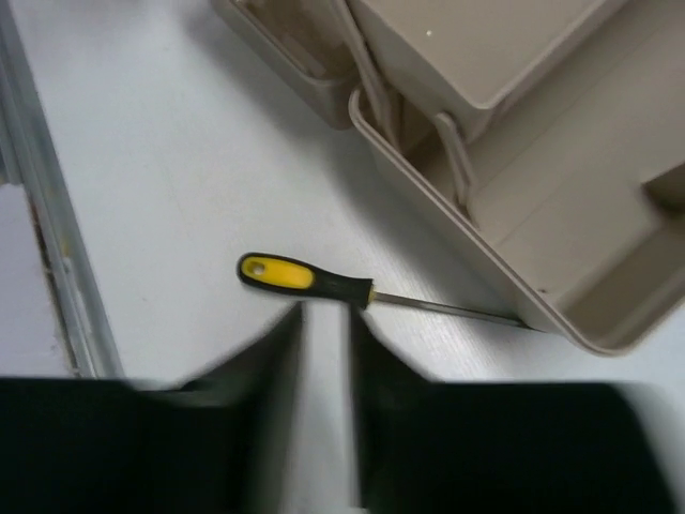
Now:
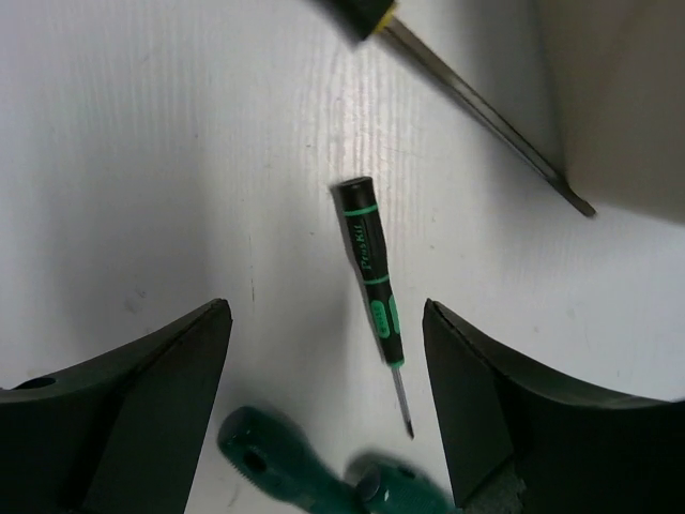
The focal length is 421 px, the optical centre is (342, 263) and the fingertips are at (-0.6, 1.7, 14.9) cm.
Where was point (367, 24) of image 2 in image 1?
[362, 299]
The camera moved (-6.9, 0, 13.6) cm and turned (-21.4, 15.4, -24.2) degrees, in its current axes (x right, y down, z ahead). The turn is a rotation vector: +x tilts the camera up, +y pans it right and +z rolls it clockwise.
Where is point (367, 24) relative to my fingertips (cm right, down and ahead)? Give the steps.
Match in image 1: (362, 299)
Lens distortion: small
With the camera's turn undone = (362, 299) rotated by (21.4, -15.4, 24.2) degrees = (265, 121)
Disparity in x = 265 − 367 = -102 px
Pixels from centre = 265 − 342 = -77 px
Depth = (focal length × move right − pixels from centre × move ahead) / disparity = (421 × (-6.9) − (-77) × 13.6) / (-102) = (-2904.9 − (-1047.2)) / (-102) = -1857.7 / (-102) = 18.2 cm
Right of the camera = (x − centre x) × depth / focal length = (367 − 342) × 18.2 / 421 = 1.1 cm
Down from the camera = (y − centre y) × depth / focal length = (24 − 263) × 18.2 / 421 = -10.3 cm
Offset = (right, down, depth) − fingertips = (1.1, -10.3, 18.2) − (-0.6, 1.7, 14.9) = (1.7, -12.0, 3.3) cm
Between the fingers? no
